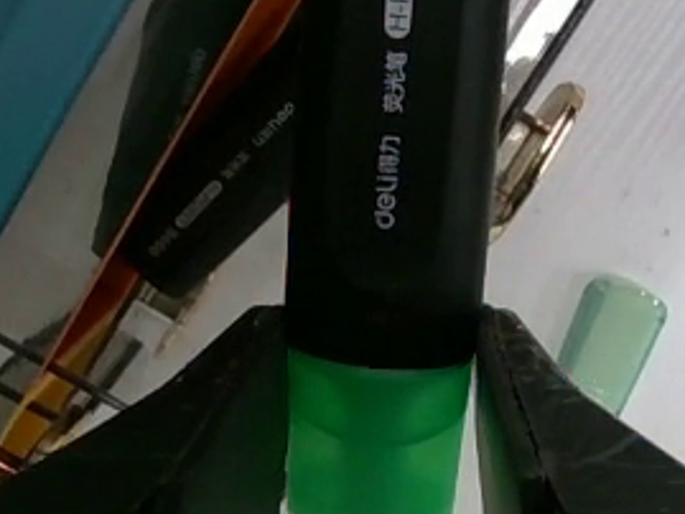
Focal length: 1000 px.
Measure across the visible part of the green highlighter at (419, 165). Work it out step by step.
Actual size ≈ 2.5 cm
Edge pixels: (293, 155), (493, 172)
Size in pixels = √((493 - 293)² + (172 - 155)²) = 201 px
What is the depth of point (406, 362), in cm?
13.1
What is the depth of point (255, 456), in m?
0.125
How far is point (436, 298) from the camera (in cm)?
12.9
